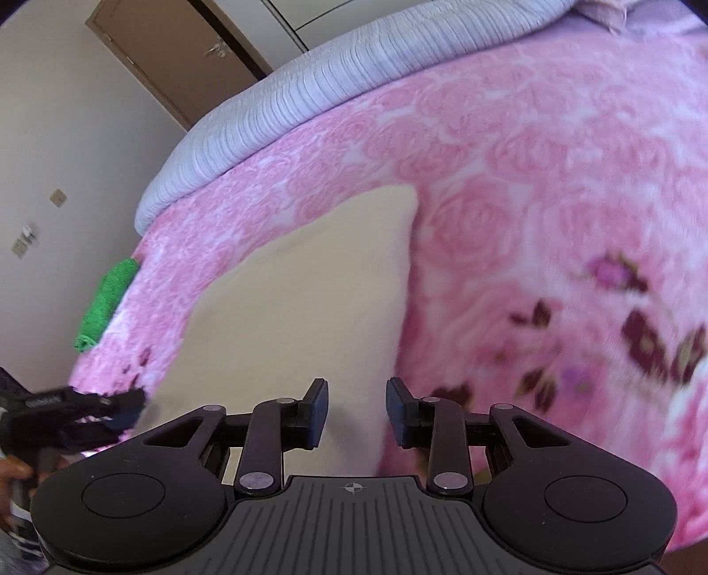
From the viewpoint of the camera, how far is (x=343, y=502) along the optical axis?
0.053m

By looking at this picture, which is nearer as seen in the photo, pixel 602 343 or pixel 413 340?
pixel 602 343

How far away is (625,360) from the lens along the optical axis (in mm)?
144

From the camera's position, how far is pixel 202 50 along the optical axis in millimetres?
1483

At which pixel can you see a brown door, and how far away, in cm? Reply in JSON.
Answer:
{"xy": [177, 58], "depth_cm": 151.5}

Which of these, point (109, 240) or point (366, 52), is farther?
point (109, 240)

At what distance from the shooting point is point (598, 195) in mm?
212

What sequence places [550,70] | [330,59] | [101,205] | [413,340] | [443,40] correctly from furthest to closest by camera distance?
[101,205]
[330,59]
[443,40]
[550,70]
[413,340]

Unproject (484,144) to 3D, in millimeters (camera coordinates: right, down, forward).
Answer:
(158, -196, 338)

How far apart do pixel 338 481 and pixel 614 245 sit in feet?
0.808

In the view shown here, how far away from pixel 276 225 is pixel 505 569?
0.498 meters

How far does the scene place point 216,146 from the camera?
80.8 centimetres

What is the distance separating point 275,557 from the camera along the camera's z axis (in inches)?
1.51

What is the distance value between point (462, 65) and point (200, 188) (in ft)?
2.731

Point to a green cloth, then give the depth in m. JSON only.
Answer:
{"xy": [106, 305], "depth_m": 0.698}

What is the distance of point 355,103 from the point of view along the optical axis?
632 mm

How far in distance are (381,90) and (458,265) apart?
565 millimetres

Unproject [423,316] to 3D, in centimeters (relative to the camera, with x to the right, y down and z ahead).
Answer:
(5.3, 0.7, 24.5)

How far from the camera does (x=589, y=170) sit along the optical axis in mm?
232
